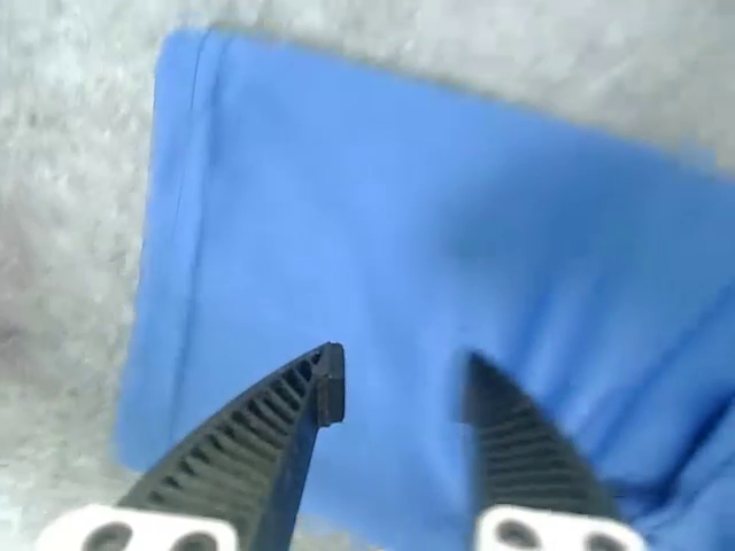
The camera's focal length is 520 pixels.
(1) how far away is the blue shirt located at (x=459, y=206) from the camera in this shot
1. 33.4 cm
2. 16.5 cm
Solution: 2. 16.5 cm
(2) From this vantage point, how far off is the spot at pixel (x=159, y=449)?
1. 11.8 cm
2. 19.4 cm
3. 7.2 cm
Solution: 2. 19.4 cm
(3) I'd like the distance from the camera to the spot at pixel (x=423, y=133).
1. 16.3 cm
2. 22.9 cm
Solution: 1. 16.3 cm
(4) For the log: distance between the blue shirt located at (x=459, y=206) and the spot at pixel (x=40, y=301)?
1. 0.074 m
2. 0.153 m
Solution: 2. 0.153 m
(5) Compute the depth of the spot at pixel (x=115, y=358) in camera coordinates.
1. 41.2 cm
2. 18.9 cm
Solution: 2. 18.9 cm
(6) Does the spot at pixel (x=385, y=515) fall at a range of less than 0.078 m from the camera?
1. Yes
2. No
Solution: 2. No
